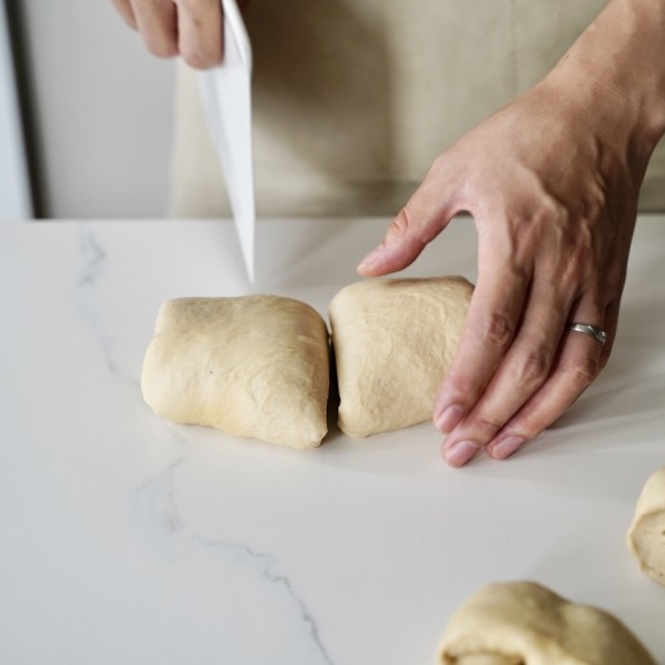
need distance pixel [80, 495] to the dough piece at [535, 630]
Best guess: 21.9 centimetres.
How far back from the lens is pixel [80, 495]?
Maybe 65.2 centimetres.
Can you measure pixel [70, 453] to pixel [350, 554]?
14.4 centimetres or so.
